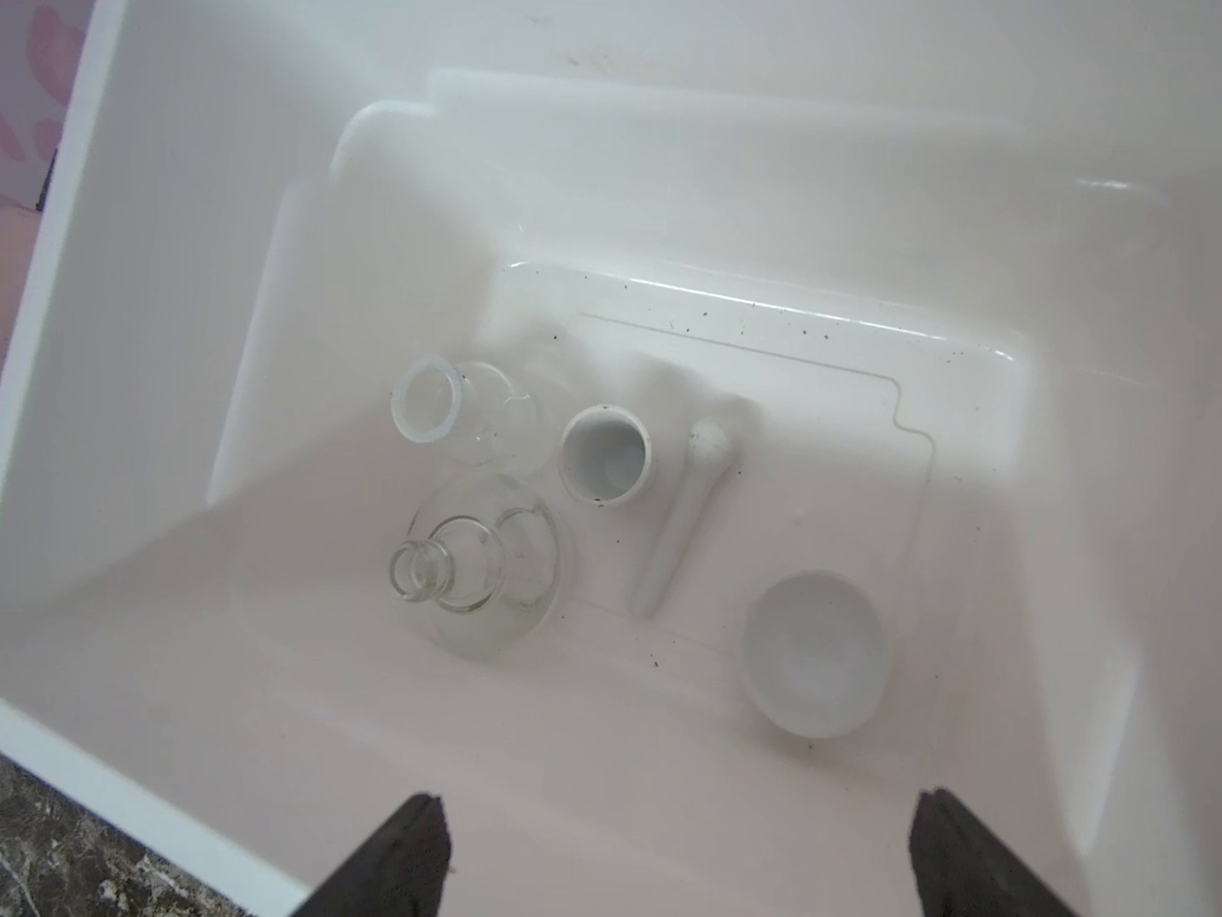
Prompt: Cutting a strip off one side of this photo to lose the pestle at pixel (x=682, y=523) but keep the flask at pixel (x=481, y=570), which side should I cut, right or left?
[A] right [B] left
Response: [A] right

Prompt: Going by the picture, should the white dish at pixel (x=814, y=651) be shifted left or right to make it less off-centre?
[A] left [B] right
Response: [A] left

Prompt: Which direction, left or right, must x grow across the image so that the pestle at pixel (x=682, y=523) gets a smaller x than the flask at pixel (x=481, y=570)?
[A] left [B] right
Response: [A] left

